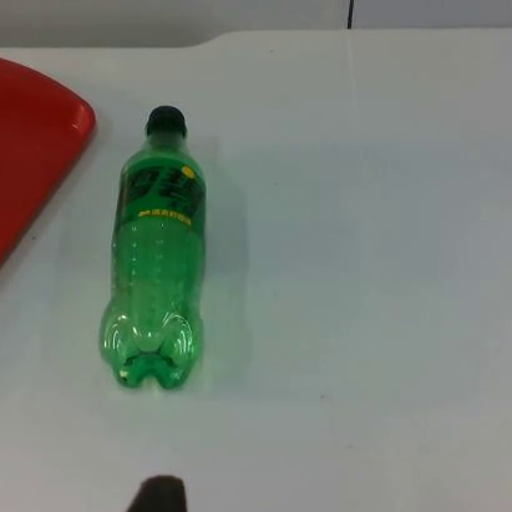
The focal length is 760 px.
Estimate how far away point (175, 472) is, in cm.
43.2
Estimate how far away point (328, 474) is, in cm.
42.8
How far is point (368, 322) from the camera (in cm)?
49.8
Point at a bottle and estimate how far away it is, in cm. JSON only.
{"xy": [152, 329], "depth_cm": 44.1}
